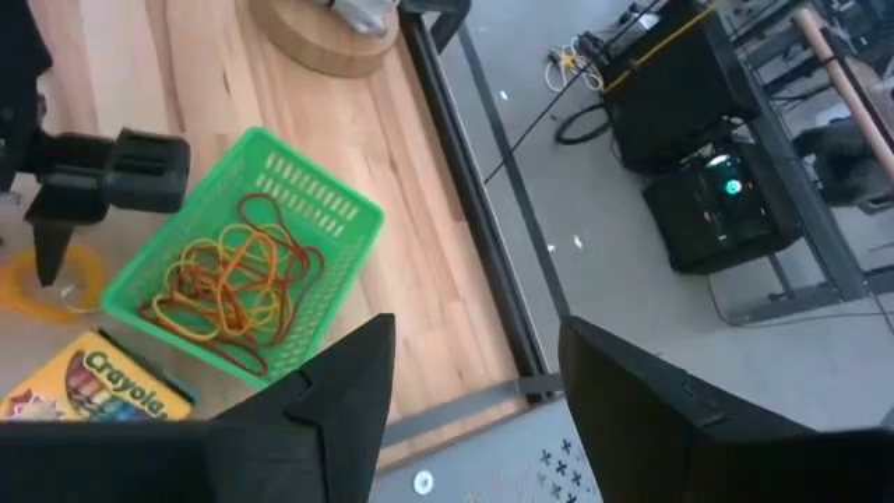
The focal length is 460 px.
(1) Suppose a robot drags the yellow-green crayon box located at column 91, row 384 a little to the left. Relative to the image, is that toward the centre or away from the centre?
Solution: Away from the centre
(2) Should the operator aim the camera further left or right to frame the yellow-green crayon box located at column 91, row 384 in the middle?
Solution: Left
